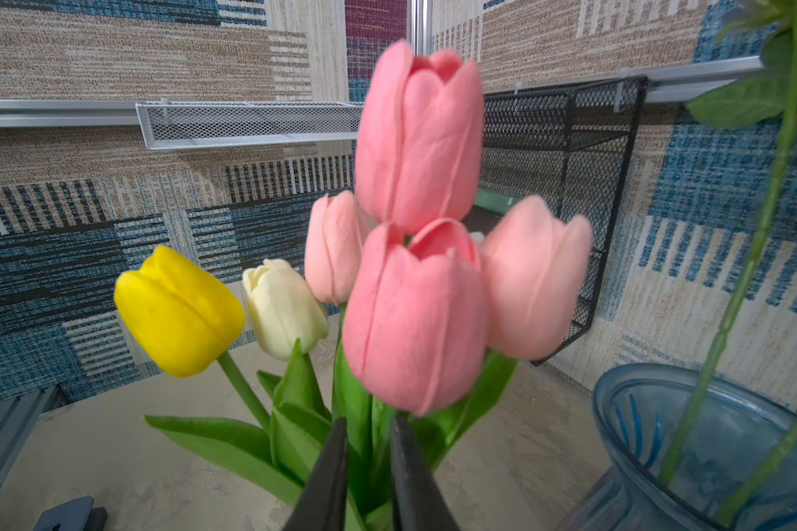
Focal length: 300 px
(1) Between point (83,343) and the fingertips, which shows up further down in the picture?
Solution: the fingertips
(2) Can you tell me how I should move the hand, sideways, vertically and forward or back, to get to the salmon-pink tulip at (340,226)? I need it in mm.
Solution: left by 12; up by 48; forward by 50
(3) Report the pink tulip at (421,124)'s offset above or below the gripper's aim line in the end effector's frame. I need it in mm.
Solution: up by 84
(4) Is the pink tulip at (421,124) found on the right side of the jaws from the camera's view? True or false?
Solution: true
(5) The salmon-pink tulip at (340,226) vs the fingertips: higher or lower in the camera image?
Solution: higher
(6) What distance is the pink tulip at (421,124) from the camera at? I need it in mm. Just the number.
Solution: 74
